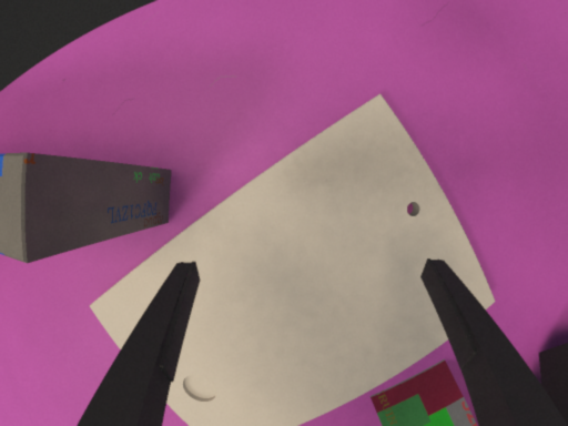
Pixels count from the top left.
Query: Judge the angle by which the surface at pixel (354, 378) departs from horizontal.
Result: 0 deg
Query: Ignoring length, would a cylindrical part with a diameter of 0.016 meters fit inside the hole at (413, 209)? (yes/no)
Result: no
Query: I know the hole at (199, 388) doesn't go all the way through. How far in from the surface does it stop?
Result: 0.004 meters
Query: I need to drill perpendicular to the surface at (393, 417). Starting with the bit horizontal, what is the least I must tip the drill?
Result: 43 deg
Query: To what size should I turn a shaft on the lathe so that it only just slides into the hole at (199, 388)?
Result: 0.022 meters
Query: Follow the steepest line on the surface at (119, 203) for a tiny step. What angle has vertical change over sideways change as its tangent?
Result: 90 deg
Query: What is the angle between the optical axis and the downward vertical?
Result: 6 deg
